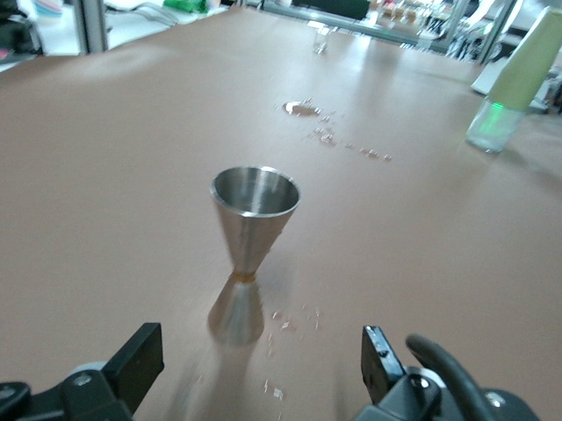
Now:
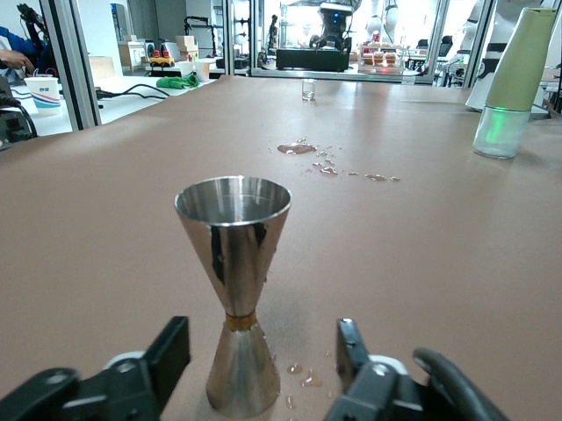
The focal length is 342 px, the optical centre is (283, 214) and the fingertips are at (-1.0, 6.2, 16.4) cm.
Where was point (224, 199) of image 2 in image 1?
[247, 184]
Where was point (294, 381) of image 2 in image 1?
[275, 324]
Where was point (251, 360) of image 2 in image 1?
[246, 307]
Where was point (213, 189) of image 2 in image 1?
[241, 175]
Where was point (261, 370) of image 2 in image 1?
[252, 315]
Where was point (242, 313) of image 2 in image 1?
[246, 272]
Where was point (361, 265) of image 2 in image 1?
[342, 237]
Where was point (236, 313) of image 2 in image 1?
[242, 272]
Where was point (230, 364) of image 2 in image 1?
[229, 307]
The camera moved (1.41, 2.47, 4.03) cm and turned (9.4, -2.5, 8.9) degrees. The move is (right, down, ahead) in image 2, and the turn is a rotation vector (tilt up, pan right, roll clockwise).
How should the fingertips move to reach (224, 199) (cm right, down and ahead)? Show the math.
Same point in image 1: (247, 184)
Lens distortion: small
With the camera's turn undone = (247, 184) rotated by (-9.4, 2.5, -8.9) degrees = (262, 245)
Parallax in y = 245 - 199 = 46 px
Pixels from centre = 245 - 214 = 31 px
Depth = (focal length × move down - pixels from centre × move ahead) / parallax = (342 × 2.47 - 31 × 4.03) / 46 = (844.74 - 124.93) / 46 = 719.81 / 46 = 15.6 cm
Right of the camera = (x - centre x) × depth / focal length = (224 - 283) × 15.6 / 342 = -2.7 cm
Down from the camera = (y - centre y) × depth / focal length = (199 - 214) × 15.6 / 342 = -0.7 cm
Offset = (right, down, depth) - fingertips = (-2.7, -0.7, 15.6) - (-1.0, 6.2, 16.4) = (-1.7, -6.9, -0.8) cm
If I closed now, would that point be between the fingertips? no
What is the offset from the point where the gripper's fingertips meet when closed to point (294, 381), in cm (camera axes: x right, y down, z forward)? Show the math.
Same point in image 1: (275, 324)
Lens distortion: small
With the camera's turn undone = (275, 324) rotated by (-9.4, 2.5, -8.9) degrees = (313, 389)
Parallax in x = 313 - 294 = 19 px
Pixels from centre = 313 - 283 = 30 px
Depth = (focal length × move right - pixels from centre × move ahead) / parallax = (342 × 1.41 - 30 × 4.03) / 19 = (482.22 - 120.9) / 19 = 361.32 / 19 = 19.0 cm
Right of the camera = (x - centre x) × depth / focal length = (294 - 283) × 19.0 / 342 = 0.6 cm
Down from the camera = (y - centre y) × depth / focal length = (381 - 214) × 19.0 / 342 = 9.3 cm
Offset = (right, down, depth) - fingertips = (0.6, 9.3, 19.0) - (-1.0, 6.2, 16.4) = (1.6, 3.1, 2.6) cm
If I closed now, would that point be between the fingertips? no
